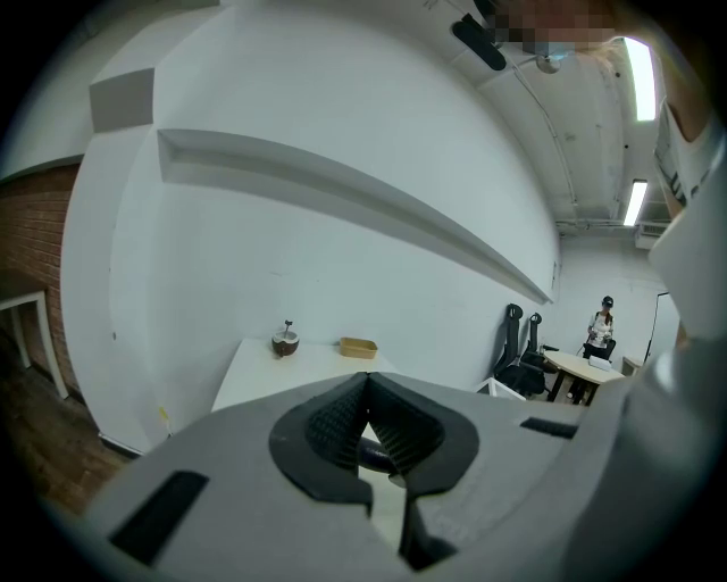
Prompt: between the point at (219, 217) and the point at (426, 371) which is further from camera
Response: the point at (426, 371)

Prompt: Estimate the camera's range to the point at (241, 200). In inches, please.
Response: approx. 22.3 inches

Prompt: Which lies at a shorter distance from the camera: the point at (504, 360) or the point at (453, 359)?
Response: the point at (453, 359)

